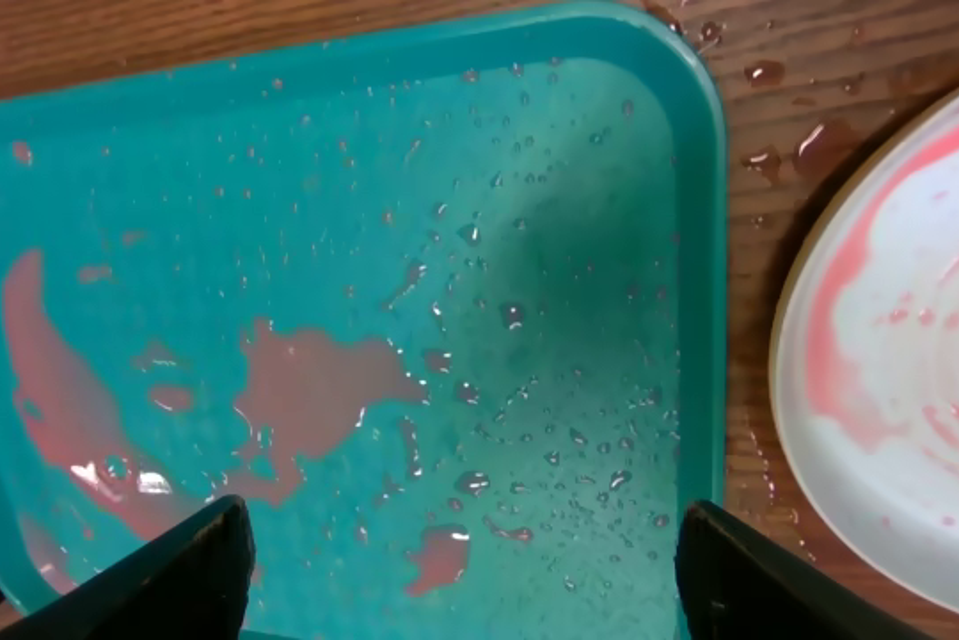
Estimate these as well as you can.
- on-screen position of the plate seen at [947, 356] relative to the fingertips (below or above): Above.
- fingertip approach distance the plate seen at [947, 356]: 3.6 in.
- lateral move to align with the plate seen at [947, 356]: 6.1 in right.
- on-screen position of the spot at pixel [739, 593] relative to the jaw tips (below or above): Below.
